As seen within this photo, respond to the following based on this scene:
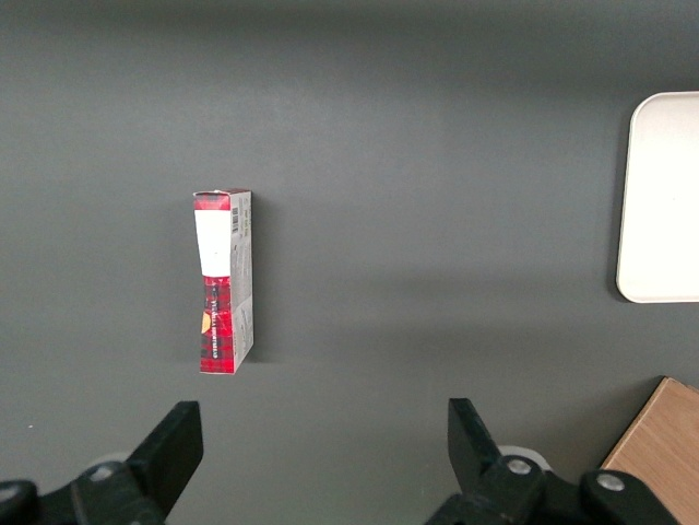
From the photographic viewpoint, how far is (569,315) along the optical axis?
55.5 cm

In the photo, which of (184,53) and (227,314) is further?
(184,53)

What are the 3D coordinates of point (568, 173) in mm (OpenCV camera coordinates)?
(267, -117, 521)

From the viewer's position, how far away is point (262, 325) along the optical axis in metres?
0.556

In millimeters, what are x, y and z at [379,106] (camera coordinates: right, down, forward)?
(32, -193, 504)

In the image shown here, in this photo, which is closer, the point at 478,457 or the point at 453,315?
the point at 478,457

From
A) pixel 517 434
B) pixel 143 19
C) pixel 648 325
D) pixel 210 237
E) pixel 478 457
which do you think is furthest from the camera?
pixel 517 434

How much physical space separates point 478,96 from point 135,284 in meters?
0.486

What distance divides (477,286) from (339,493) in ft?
1.154

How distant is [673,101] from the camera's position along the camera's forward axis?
505mm

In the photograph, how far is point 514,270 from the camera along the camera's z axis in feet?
1.779

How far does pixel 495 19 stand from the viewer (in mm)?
488

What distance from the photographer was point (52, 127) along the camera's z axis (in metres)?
0.504

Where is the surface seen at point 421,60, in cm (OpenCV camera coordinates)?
(8.0, -24.3, 49.5)

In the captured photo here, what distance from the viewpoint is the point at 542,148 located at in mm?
515

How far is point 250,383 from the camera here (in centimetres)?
56.8

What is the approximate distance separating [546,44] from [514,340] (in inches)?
14.35

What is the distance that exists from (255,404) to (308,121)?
374 millimetres

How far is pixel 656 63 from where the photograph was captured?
0.499m

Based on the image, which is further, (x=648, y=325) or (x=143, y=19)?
(x=648, y=325)

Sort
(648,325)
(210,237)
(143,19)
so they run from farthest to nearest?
(648,325), (143,19), (210,237)

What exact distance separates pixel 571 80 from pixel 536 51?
0.178 ft

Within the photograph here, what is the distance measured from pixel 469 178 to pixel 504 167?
0.045 metres
